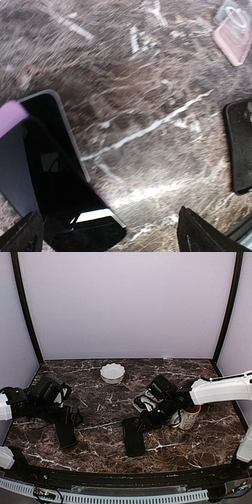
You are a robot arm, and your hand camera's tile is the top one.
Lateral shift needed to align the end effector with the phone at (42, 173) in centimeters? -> 5.7 left
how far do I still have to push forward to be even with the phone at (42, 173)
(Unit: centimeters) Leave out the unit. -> 5.3
